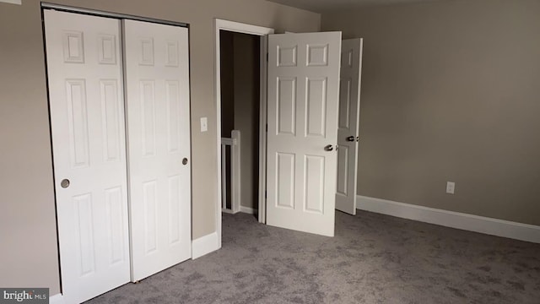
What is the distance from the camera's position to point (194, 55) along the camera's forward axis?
3.56 m

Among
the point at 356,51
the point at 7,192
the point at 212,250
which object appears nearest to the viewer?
the point at 7,192

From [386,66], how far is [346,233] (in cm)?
189

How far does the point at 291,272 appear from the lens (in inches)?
138

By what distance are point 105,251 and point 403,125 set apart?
10.8ft

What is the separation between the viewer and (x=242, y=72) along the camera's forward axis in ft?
15.9

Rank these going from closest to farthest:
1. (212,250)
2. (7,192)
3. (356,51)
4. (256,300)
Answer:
1. (7,192)
2. (256,300)
3. (212,250)
4. (356,51)

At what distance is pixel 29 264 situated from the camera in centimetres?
265

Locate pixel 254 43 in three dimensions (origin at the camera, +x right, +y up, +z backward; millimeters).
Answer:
(-168, 1169, -4703)

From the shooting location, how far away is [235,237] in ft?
14.0

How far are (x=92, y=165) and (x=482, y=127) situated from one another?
361cm

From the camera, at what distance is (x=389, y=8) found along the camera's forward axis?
15.5 ft

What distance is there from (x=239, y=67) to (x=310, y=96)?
1.07 meters

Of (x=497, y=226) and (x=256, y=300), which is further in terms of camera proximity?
(x=497, y=226)

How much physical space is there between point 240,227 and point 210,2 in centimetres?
224

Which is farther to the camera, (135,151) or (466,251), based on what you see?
(466,251)

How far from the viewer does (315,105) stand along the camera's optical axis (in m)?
4.21

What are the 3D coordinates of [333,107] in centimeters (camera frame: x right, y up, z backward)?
(60, 42, -412)

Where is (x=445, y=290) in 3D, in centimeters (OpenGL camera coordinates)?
(129, -102, -322)

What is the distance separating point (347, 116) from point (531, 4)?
2008mm

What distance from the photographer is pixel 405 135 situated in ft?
15.7

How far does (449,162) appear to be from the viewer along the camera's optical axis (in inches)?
180

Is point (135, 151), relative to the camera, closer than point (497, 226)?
Yes
